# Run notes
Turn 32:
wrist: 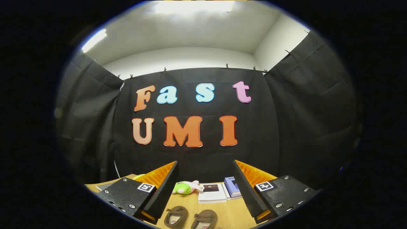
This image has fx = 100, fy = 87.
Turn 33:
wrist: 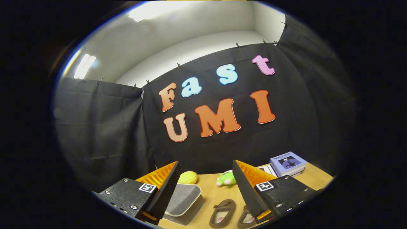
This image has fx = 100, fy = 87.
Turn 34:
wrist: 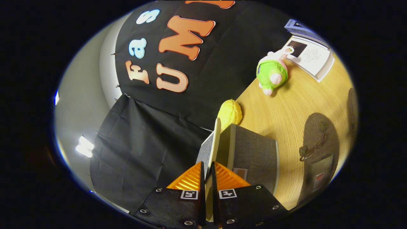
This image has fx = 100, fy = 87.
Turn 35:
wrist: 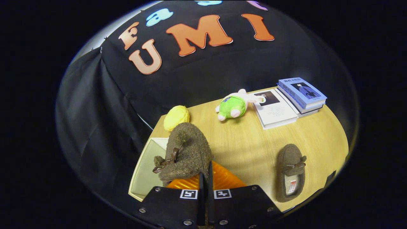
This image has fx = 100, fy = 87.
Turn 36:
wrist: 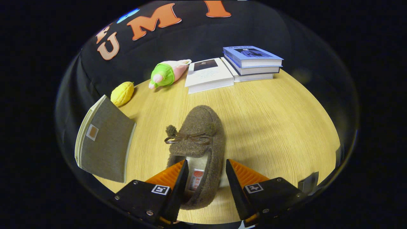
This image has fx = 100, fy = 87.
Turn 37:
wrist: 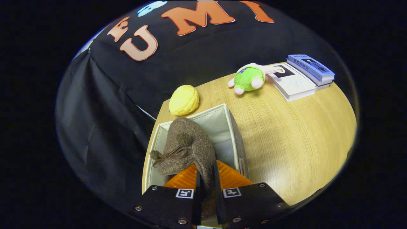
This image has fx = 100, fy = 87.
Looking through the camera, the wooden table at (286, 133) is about 0.244m away.
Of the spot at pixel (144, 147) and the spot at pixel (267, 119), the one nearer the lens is the spot at pixel (267, 119).
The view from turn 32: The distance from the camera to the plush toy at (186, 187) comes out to 0.485m.
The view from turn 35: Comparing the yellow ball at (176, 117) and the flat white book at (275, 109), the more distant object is the yellow ball.
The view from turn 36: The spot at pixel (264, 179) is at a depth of 0.079m.
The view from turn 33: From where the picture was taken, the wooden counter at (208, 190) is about 0.507m away.
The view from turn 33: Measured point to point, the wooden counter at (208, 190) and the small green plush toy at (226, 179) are 0.165m apart.
